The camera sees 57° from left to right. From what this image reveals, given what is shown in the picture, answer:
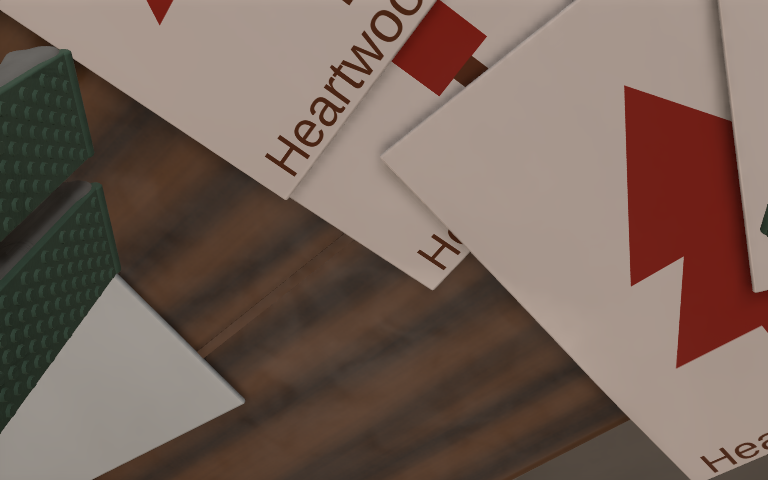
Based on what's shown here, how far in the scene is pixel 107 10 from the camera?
1.087 ft

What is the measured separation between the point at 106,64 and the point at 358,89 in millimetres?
123

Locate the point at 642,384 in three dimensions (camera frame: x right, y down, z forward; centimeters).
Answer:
(14.9, 8.3, 41.1)

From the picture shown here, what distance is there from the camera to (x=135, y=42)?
0.338 metres

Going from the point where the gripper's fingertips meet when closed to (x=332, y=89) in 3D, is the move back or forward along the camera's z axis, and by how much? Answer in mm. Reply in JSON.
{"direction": "forward", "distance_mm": 164}

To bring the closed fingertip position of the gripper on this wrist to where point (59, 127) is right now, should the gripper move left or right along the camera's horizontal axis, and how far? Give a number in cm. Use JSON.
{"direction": "left", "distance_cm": 8.4}

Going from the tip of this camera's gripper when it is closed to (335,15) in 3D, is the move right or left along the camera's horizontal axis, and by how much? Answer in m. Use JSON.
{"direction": "left", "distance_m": 0.033}

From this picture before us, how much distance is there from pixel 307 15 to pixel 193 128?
0.084 metres

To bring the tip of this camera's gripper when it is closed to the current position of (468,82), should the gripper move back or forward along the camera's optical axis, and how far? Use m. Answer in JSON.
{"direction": "forward", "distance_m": 0.158}

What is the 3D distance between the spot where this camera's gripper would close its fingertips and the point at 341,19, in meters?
0.171

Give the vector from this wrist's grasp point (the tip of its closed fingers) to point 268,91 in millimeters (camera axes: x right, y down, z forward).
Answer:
(-66, -55, 168)

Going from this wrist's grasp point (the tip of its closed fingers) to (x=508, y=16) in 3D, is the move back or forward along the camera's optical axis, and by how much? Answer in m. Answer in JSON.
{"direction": "forward", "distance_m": 0.140}

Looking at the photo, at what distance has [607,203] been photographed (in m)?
0.354

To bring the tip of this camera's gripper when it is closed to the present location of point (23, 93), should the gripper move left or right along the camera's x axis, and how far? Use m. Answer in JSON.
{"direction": "left", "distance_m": 0.084}

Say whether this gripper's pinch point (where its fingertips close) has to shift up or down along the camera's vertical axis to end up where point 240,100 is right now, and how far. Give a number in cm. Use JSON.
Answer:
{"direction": "up", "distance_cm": 5.2}

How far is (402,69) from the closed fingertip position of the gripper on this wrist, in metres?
0.170

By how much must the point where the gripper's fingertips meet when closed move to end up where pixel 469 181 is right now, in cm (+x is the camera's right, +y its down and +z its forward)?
(3.2, -1.3, 18.0)

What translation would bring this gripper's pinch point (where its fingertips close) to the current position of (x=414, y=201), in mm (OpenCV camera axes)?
(5, -4, 193)

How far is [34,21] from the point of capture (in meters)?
0.338

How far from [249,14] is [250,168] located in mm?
78
